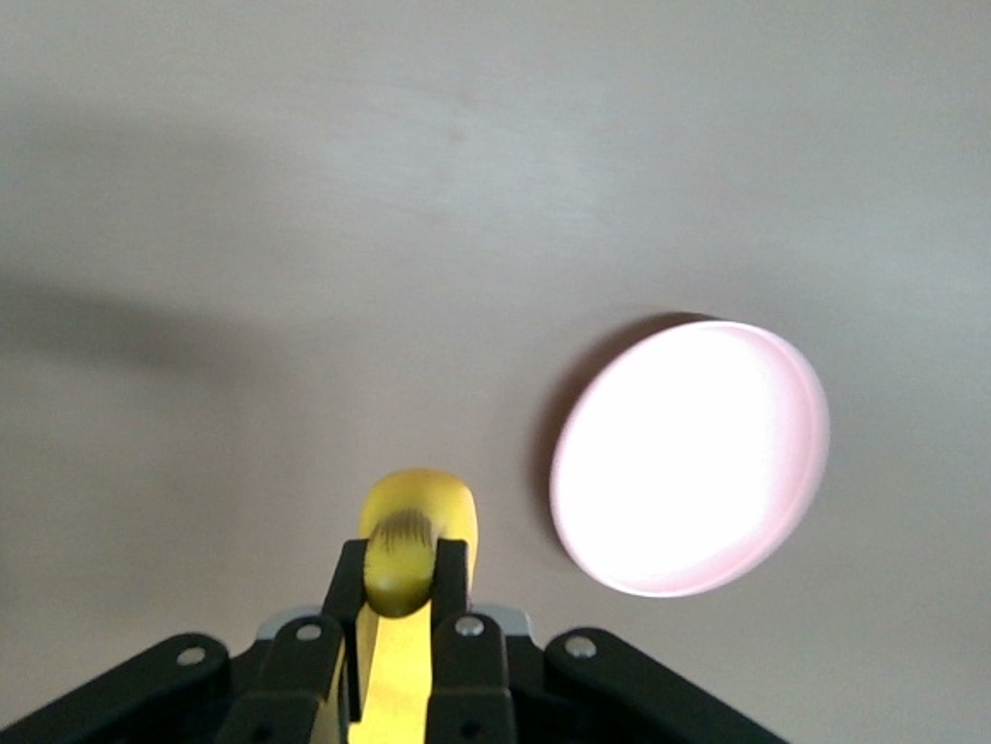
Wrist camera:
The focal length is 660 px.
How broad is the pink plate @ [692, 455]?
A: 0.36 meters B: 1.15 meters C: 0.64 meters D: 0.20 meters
D

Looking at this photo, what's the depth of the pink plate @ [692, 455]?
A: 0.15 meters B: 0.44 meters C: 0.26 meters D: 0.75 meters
B

